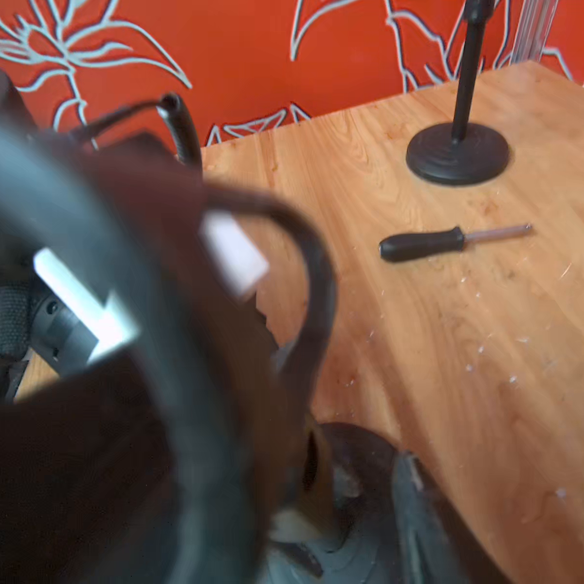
Operator: how much do we shift the wrist sideways to center the fingers on the black-handled driver seen at (405, 246)
I need it in millimetres.
Robot: right by 74
Operator: Please report the distance between the lens and the black-handled driver seen at (405, 246). I need it in millimetres.
Robot: 302
